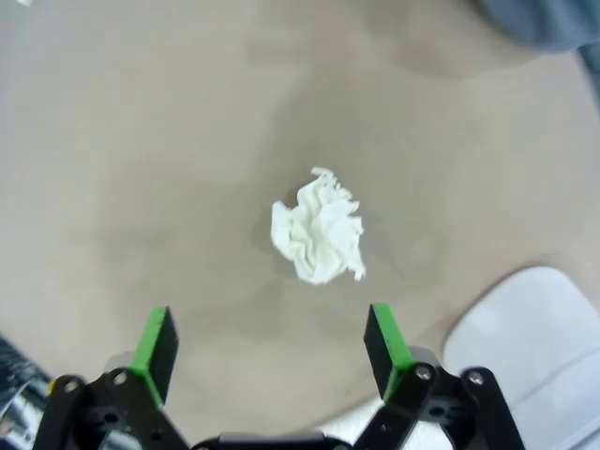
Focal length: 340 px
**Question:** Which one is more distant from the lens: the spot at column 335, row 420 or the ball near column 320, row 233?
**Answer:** the spot at column 335, row 420

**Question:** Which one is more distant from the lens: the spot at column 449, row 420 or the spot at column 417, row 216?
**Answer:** the spot at column 417, row 216

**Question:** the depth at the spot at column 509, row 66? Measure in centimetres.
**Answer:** 15.3cm

